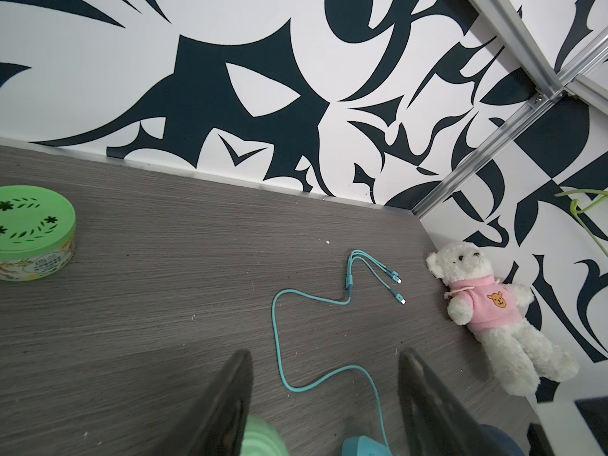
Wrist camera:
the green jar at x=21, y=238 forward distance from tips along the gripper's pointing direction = 12 cm
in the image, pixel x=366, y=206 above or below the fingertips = above
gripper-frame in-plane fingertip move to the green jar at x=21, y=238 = left: 25 cm, down: 2 cm
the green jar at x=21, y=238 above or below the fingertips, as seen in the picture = above
